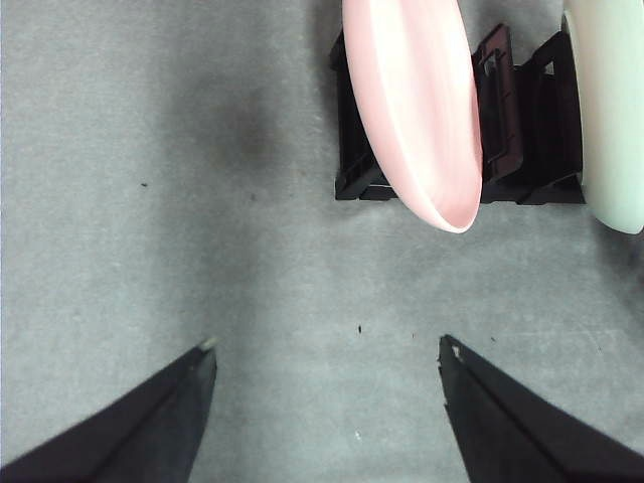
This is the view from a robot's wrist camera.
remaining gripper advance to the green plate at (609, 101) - 17.4 cm
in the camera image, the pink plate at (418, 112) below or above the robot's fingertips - above
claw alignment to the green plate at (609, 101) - right 16.2 cm, then up 5.4 cm
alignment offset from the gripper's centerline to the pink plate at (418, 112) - right 6.0 cm, then up 4.4 cm
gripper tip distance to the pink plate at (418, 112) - 23.3 cm
